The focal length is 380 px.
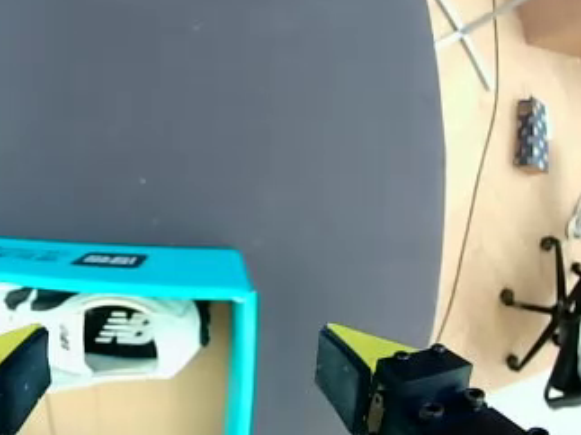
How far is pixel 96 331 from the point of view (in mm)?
286

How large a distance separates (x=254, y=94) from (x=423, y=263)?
0.260m

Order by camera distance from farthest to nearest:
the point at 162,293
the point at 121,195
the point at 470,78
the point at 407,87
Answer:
the point at 470,78
the point at 407,87
the point at 121,195
the point at 162,293

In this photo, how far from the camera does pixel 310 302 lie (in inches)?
15.45

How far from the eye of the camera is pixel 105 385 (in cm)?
35.3

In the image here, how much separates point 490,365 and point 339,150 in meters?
1.478

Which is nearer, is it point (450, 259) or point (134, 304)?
point (134, 304)

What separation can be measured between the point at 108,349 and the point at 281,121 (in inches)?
10.55

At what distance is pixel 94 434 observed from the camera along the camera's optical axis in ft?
1.166

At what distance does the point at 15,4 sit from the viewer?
296 millimetres

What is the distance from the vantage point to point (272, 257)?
0.380 meters

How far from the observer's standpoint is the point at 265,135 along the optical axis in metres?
0.367

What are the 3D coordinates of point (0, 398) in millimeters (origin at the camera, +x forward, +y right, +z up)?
(61, -62, -44)

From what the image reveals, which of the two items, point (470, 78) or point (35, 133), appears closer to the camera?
point (35, 133)

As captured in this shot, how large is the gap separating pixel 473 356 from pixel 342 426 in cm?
121.0

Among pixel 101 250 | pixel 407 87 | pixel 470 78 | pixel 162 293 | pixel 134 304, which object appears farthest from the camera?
pixel 470 78

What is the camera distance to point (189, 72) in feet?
1.136

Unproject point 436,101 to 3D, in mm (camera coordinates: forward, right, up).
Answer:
(403, 174, 125)

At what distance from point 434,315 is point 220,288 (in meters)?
0.301

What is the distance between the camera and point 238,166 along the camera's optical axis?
364 millimetres

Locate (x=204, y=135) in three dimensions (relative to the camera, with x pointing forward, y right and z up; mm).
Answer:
(355, -82, 79)

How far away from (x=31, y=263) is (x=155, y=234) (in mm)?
131
